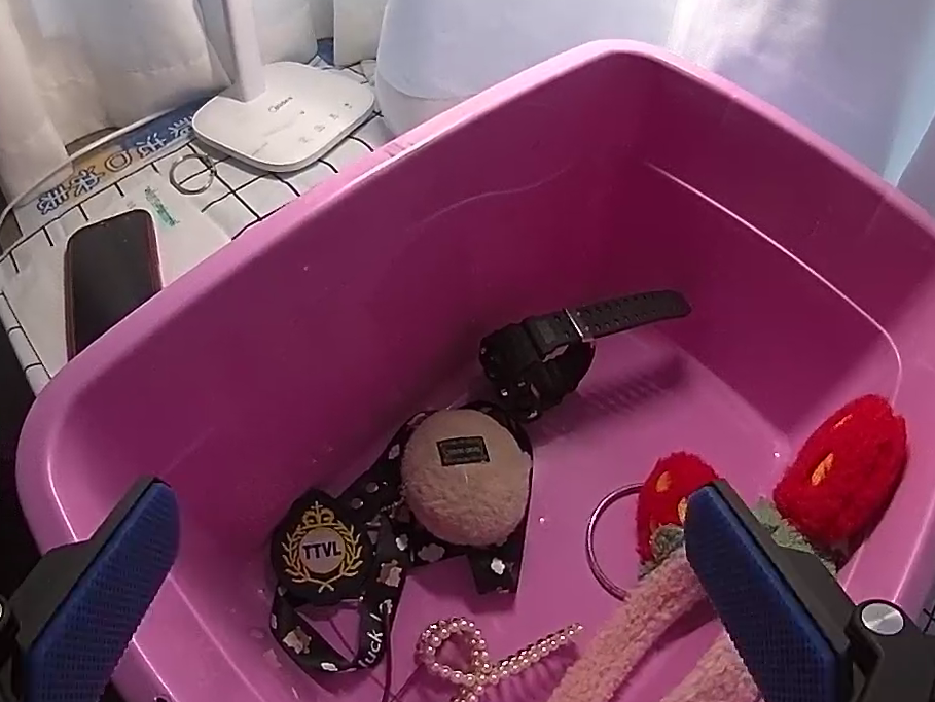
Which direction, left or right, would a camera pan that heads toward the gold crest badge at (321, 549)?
left
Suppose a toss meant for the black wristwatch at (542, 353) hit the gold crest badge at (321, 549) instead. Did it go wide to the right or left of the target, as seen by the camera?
left
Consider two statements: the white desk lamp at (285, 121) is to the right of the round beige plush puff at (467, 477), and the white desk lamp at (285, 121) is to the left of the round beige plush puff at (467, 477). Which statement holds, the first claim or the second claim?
the second claim
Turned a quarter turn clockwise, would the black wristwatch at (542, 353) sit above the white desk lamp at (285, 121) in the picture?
no
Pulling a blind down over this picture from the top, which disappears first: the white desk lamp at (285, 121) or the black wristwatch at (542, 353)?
the white desk lamp
